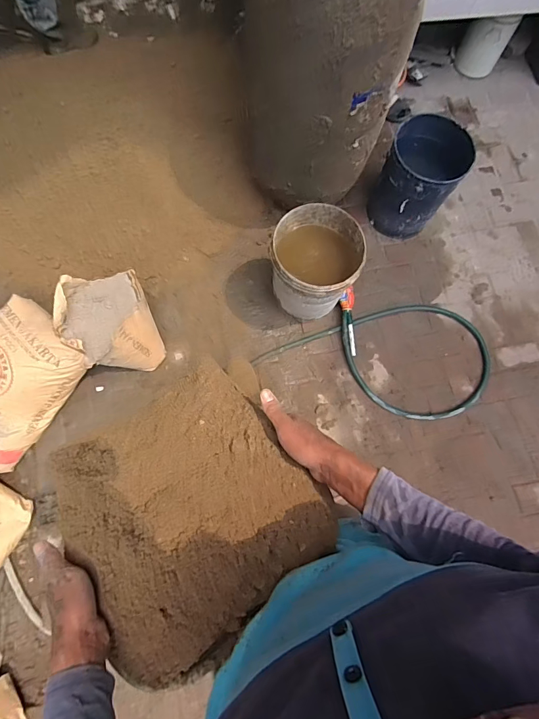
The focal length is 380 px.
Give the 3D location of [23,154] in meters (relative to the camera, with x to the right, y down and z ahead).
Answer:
(-1.005, -0.838, 1.563)

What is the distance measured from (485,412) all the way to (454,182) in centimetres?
90.6

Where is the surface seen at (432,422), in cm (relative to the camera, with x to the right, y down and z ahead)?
(65.5, 25.3, 153.7)

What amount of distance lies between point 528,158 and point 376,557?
237.7 centimetres

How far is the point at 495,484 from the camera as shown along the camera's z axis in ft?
4.947

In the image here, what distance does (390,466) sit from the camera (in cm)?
147.1

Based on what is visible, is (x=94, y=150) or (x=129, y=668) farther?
(x=94, y=150)

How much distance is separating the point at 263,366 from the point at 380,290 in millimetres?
623

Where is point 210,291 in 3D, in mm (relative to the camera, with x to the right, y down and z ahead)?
(-262, -300, 1683)

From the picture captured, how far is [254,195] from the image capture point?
1705 millimetres

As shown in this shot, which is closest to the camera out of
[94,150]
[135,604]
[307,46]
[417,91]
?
[135,604]

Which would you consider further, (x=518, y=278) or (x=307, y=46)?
(x=518, y=278)

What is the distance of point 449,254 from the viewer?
176.8 centimetres

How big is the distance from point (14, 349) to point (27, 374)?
0.304 feet

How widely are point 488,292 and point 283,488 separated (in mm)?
1625

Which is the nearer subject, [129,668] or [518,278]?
[129,668]

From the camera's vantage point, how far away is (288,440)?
0.506m

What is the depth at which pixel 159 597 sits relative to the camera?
1.478 feet

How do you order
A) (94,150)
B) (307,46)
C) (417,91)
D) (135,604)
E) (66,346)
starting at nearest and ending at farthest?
(135,604) → (307,46) → (66,346) → (94,150) → (417,91)

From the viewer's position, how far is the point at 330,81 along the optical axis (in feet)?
3.547

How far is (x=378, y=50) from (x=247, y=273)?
2.825 feet

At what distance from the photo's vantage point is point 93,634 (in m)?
0.439

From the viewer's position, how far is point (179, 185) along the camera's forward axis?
1.610 m
